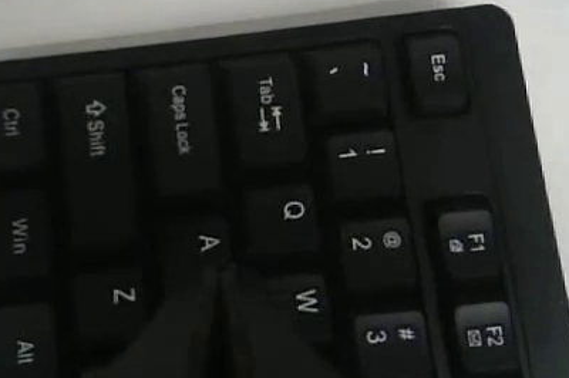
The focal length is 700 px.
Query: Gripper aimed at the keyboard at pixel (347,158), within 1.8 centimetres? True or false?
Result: False.
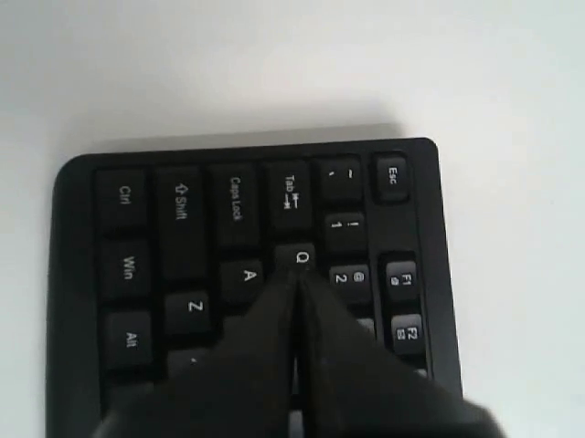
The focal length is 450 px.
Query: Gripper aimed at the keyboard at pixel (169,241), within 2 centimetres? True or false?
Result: False.
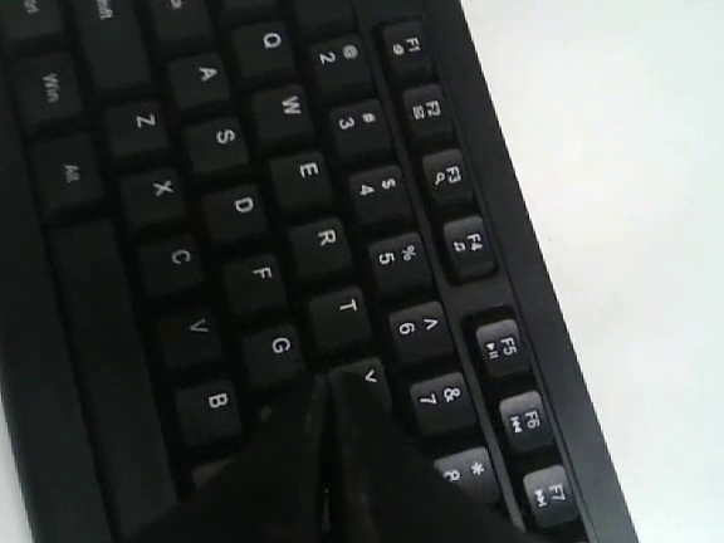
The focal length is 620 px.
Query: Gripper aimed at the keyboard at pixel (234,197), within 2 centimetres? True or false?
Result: False.
